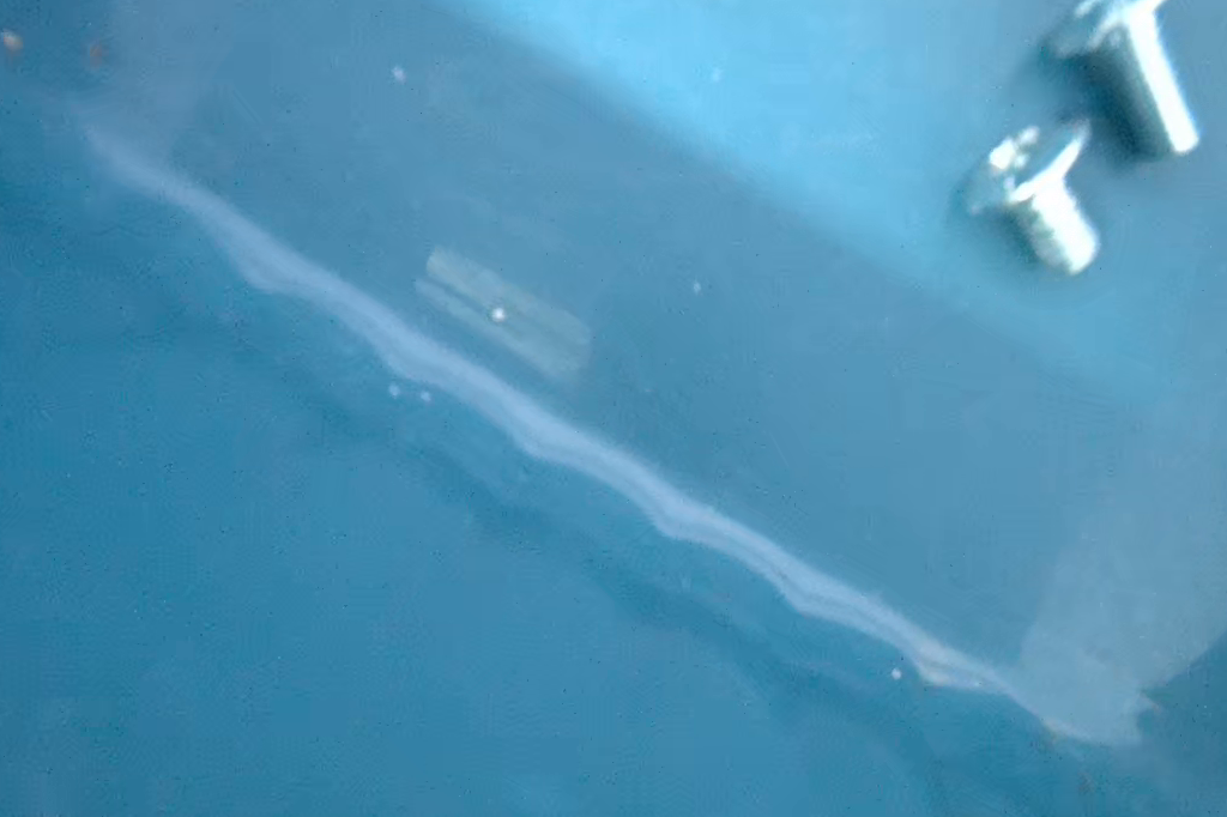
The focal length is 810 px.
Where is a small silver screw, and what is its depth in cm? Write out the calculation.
Position in the image: (1019, 183)
Edge pixels: (965, 206), (1075, 197)
Span in the image = sqrt((1075 - 965)**2 + (206 - 197)**2) = 110 px
Physical span ~ 1.0 cm
Depth = focal length * physical span / span in the image = 810 * 1.0 / 110 = 7.4 cm
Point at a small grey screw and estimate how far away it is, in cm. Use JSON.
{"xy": [1106, 34], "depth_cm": 7.7}
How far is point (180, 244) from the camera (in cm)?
7.9
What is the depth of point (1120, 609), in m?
0.09
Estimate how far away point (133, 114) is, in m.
0.08
